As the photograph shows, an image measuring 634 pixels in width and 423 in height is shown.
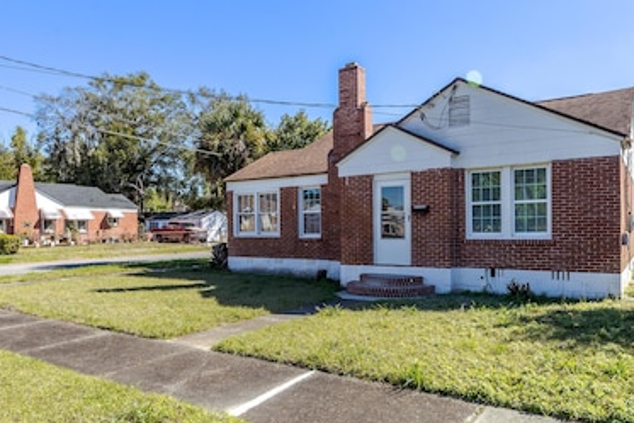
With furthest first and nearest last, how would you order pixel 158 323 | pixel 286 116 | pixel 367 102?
pixel 286 116 → pixel 367 102 → pixel 158 323

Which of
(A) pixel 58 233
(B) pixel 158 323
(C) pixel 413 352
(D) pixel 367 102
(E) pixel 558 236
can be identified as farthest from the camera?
(A) pixel 58 233

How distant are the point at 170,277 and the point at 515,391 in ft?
42.6

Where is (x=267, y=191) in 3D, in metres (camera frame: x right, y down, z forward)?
(-1.63, -0.65, 16.25)

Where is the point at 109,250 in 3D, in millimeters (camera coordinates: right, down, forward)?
(-13654, 2624, 32306)

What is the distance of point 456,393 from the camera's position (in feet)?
16.4

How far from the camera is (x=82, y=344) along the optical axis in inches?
293

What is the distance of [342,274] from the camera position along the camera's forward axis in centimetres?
1263

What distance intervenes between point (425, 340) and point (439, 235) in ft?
15.3

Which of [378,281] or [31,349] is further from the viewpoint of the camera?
[378,281]

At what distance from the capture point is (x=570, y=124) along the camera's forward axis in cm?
993

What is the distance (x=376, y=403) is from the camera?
484 centimetres

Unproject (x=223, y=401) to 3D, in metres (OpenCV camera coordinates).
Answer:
(-0.96, 1.97, 4.99)

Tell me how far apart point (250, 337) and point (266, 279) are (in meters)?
7.26

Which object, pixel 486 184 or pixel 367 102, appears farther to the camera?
pixel 367 102

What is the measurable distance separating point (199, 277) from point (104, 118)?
40.3 m

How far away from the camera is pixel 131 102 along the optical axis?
51.1 m

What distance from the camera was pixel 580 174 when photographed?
984 cm

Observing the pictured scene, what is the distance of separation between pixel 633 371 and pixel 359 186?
7.84m

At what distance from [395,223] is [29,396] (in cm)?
858

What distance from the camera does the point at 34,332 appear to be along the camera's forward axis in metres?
8.32

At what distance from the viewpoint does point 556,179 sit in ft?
33.1

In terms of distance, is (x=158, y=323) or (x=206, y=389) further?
(x=158, y=323)
